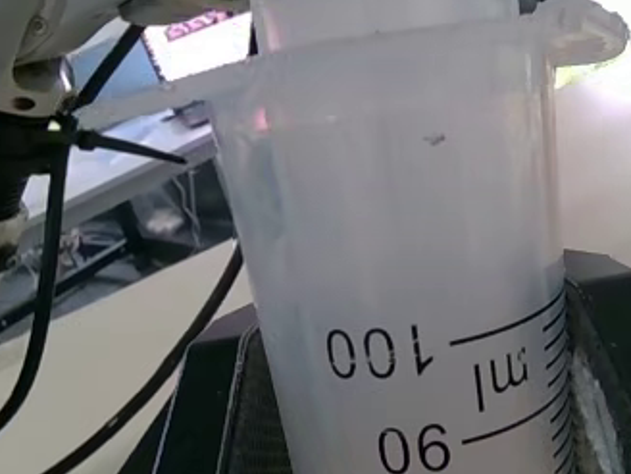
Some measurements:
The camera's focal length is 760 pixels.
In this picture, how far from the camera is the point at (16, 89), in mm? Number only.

247

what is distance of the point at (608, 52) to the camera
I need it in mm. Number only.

74

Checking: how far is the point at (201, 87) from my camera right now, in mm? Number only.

72

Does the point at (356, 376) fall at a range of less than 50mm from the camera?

Nope.

